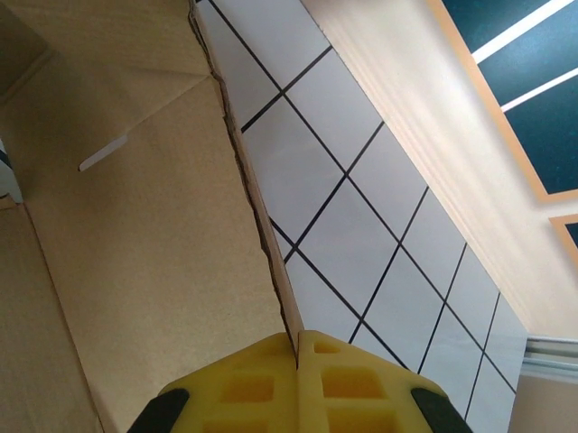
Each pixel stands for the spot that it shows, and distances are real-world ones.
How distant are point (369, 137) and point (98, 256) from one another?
294mm

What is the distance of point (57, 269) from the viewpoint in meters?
0.197

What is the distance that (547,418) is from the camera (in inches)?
18.51

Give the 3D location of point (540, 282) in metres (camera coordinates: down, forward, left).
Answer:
(0.079, 0.448, -0.319)

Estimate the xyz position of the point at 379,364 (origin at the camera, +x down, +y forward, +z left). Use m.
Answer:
(0.029, 0.071, -0.018)

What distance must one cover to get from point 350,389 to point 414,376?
0.013m

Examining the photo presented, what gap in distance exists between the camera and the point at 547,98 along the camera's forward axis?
304 millimetres

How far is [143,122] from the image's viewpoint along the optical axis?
0.554ft

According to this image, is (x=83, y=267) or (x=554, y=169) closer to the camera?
(x=83, y=267)

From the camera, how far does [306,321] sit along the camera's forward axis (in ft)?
0.979

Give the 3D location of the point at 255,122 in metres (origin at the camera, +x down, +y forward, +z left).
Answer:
(-0.083, 0.301, 0.028)

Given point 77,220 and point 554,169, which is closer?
point 77,220

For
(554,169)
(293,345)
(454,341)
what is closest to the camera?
(293,345)

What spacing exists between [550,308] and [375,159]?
327mm

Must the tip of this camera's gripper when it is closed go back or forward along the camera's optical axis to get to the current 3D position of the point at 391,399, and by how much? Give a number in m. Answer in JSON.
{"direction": "back", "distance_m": 0.033}

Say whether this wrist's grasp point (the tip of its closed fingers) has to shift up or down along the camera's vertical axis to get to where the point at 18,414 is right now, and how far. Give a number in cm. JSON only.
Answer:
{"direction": "down", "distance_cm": 6.5}

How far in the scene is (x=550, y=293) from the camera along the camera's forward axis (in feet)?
1.486

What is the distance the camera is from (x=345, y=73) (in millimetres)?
379

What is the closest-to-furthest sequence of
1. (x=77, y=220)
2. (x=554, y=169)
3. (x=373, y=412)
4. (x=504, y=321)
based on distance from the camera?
(x=373, y=412) → (x=77, y=220) → (x=554, y=169) → (x=504, y=321)

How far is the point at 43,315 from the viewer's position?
7.65 inches

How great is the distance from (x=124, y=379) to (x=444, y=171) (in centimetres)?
37.5

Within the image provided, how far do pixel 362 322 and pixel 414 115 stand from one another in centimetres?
22.3

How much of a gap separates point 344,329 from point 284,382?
10.57 inches

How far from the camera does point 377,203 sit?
1.233ft

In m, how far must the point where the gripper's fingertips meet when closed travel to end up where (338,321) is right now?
0.236

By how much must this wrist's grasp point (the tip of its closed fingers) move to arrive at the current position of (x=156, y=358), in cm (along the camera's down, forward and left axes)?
(3.4, 8.3, 6.8)

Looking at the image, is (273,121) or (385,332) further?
(385,332)
